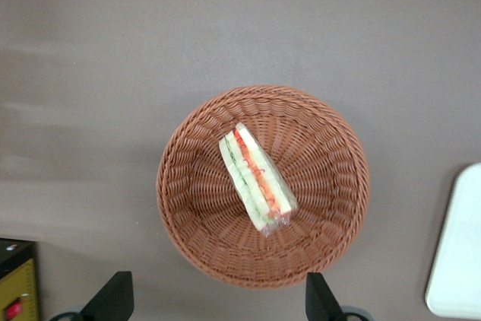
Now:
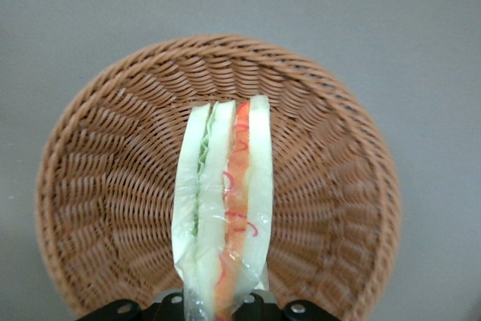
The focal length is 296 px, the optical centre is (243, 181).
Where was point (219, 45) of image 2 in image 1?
[229, 96]
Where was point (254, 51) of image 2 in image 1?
[249, 92]
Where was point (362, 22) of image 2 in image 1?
[302, 43]
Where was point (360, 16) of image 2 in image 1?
[300, 40]
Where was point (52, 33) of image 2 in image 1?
[128, 121]
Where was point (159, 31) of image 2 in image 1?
[187, 95]
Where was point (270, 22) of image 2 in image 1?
[248, 65]
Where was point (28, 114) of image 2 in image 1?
[131, 171]
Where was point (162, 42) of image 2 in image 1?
[199, 107]
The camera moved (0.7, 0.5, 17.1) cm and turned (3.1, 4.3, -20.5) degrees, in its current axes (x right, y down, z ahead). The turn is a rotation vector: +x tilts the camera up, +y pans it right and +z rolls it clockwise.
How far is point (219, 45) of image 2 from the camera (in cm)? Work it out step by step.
In image 1: (229, 96)
Lens distortion: small
Corrected for the turn = (229, 96) rotated by (-3.1, -4.3, 20.5) degrees = (235, 109)
Parallax in y = 109 - 45 = 64 px
Pixels from centre = 109 - 181 = -72 px
Depth = (focal length · move down - pixels from centre · move ahead) / parallax = (296 · 0.5 - (-72) · 17.1) / 64 = (148 - (-1231.2)) / 64 = 1379.2 / 64 = 21.6 cm
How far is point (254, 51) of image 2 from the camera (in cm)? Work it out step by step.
In image 1: (249, 92)
Lens distortion: small
Corrected for the turn = (249, 92) rotated by (-3.1, -4.3, 20.5) degrees = (255, 113)
Parallax in y = 113 - 51 = 62 px
Pixels from centre = 113 - 181 = -68 px
Depth = (focal length · move down - pixels from centre · move ahead) / parallax = (296 · 0.5 - (-68) · 17.1) / 62 = (148 - (-1162.8)) / 62 = 1310.8 / 62 = 21.1 cm
